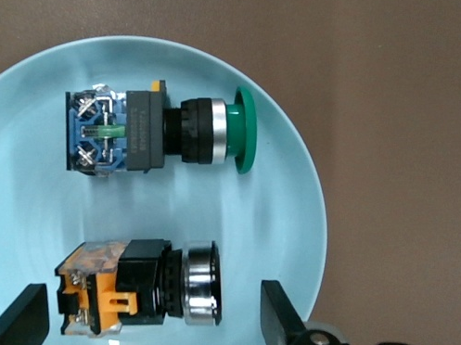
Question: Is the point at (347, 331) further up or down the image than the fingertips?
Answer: Down.

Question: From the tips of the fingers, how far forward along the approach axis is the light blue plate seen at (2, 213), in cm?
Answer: 1.1 centimetres.

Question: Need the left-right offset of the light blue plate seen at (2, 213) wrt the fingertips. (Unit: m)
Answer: Left by 0.075 metres.

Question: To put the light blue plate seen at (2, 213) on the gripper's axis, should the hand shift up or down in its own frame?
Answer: Up.

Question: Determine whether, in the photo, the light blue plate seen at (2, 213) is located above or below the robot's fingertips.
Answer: Above.

